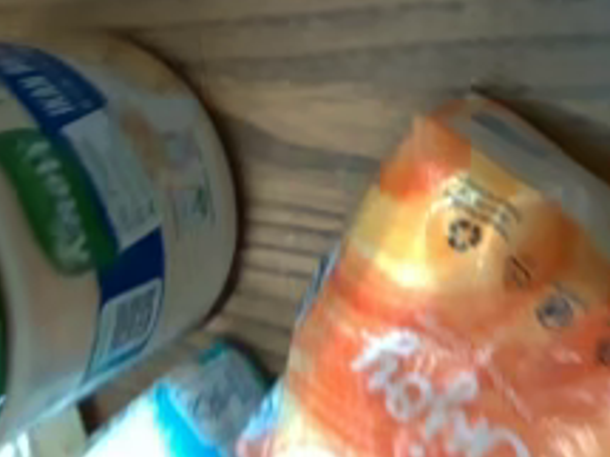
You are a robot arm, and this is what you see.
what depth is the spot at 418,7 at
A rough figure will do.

15cm

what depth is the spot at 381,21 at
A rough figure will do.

15cm

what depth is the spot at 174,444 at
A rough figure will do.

16cm

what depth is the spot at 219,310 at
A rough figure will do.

19cm

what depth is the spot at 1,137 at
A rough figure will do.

13cm

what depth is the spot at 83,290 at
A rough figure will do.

14cm

